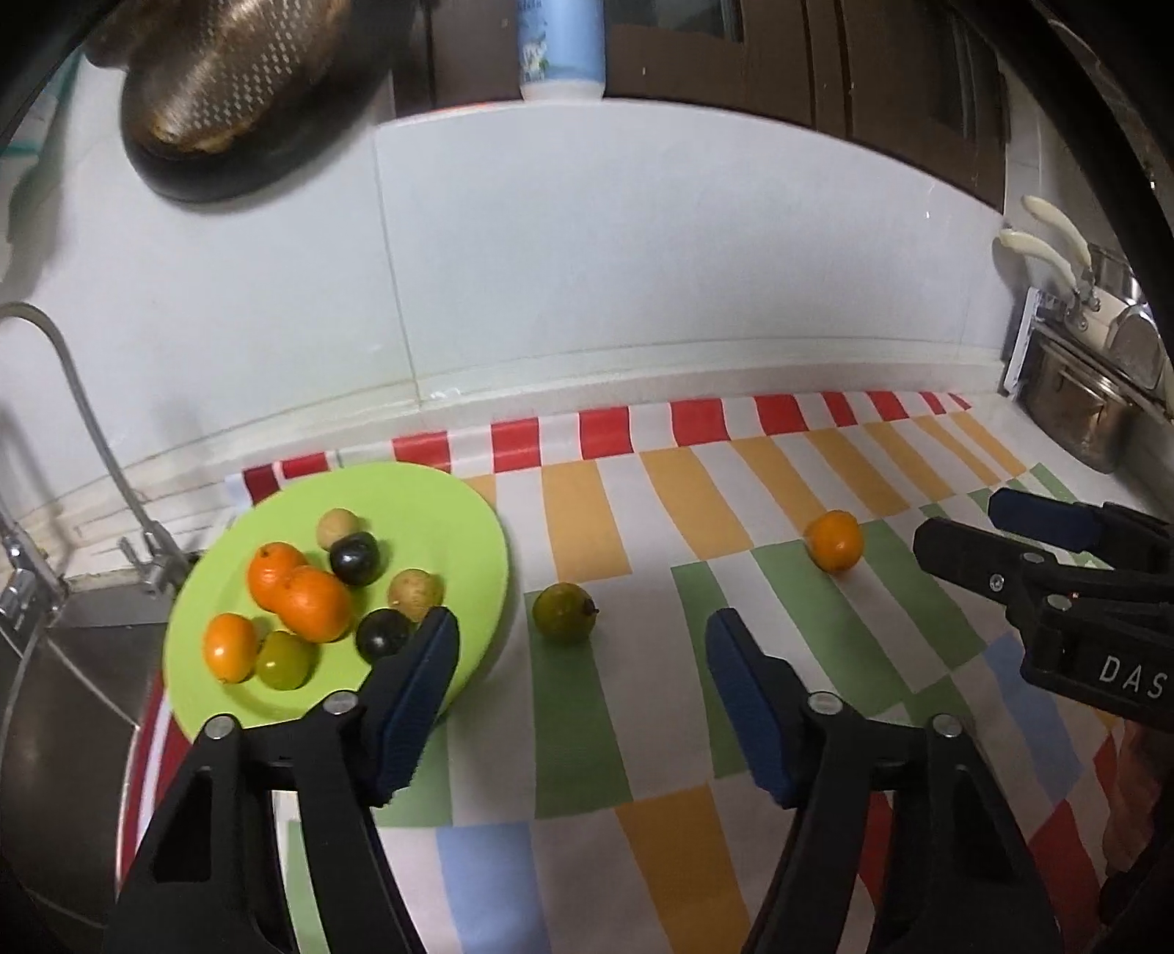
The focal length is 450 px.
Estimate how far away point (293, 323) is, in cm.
25.0
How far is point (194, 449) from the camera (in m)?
0.276
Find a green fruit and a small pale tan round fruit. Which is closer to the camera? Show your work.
Green fruit: at (564, 610), depth ≈ 18.9 cm
Small pale tan round fruit: at (336, 525), depth ≈ 23.4 cm
Comparison: 18.9 < 23.4
Closer: green fruit
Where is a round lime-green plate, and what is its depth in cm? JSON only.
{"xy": [430, 521], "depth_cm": 25.4}
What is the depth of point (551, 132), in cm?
21.3
